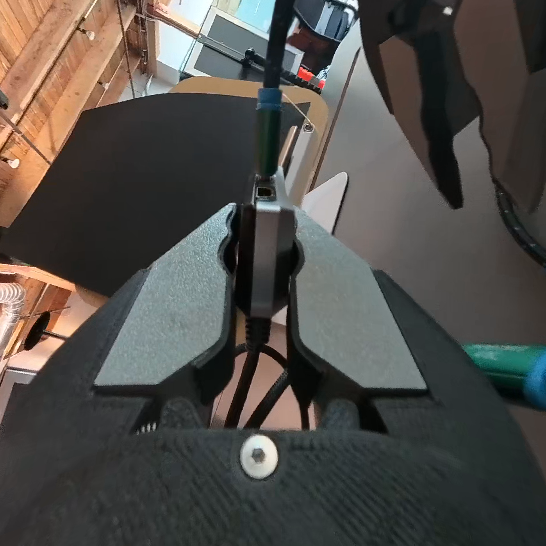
<question>From this vantage point, how far off is the black panel @ (131, 187) in mm? No need to be exact.</question>
<answer>393</answer>
<question>distance from the silver switch @ (266, 252) to the black panel @ (131, 187) in mm? No need to be exact.</question>
<answer>362</answer>
<question>The silver switch @ (266, 252) or the spot at (226, 155): which one is farther away from the camera?</question>
<answer>spot at (226, 155)</answer>
<question>Is the spot at (51, 239) in excess of 800 millimeters from the lens? True or false?</question>
<answer>false</answer>
